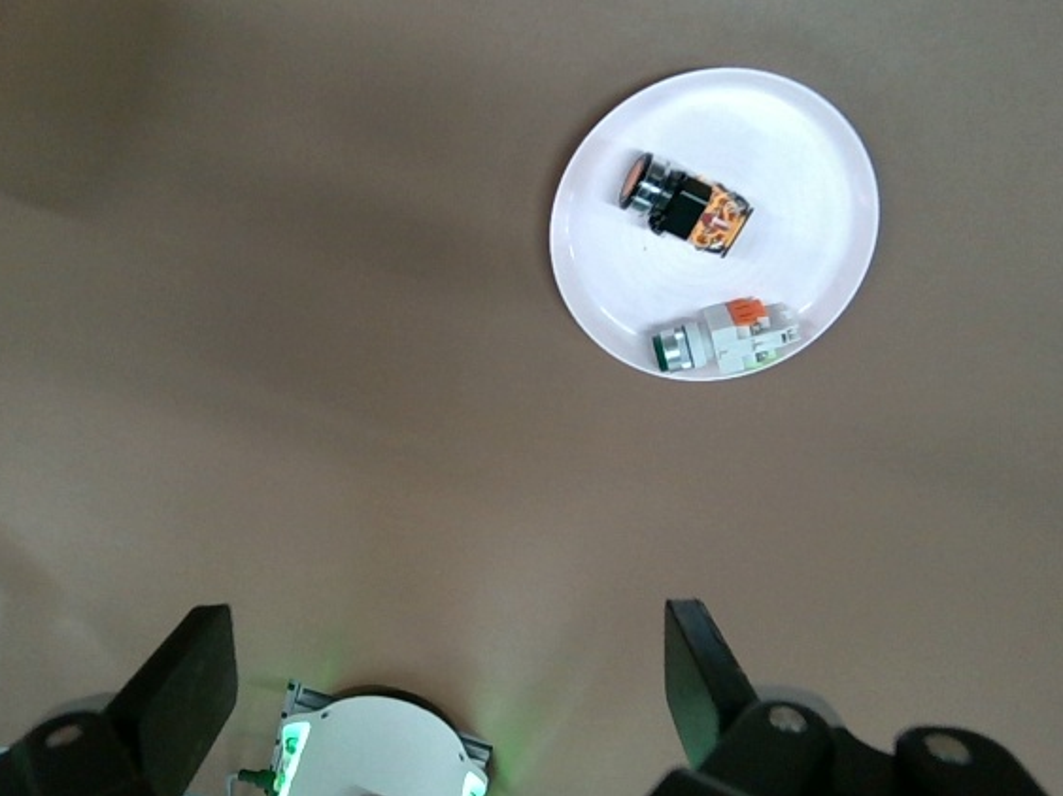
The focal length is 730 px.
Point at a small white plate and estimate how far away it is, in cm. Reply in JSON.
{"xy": [754, 131], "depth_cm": 40.4}
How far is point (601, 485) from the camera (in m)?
0.516
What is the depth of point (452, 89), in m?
0.417
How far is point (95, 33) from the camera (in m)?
0.424
